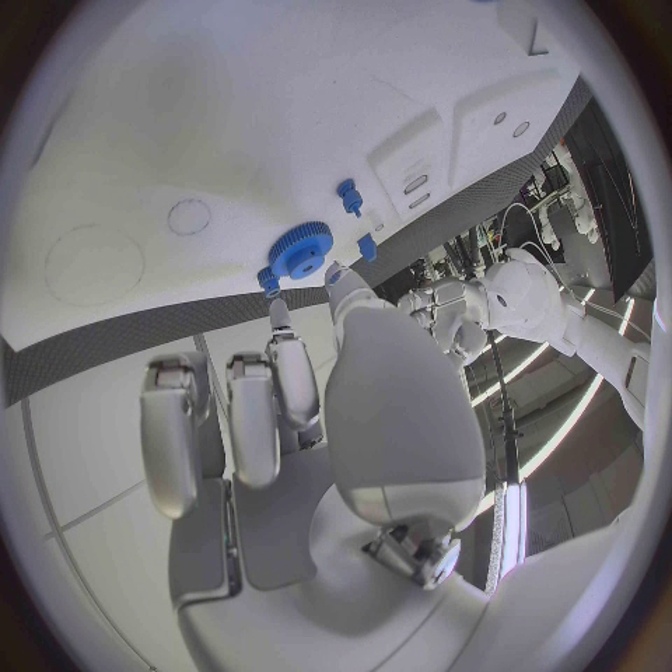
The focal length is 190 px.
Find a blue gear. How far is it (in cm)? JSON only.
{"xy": [301, 251], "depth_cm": 15.5}
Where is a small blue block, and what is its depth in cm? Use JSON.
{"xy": [367, 245], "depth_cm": 22.0}
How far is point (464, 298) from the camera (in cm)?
21.8
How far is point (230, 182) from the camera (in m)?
0.076
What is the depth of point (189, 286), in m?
0.132
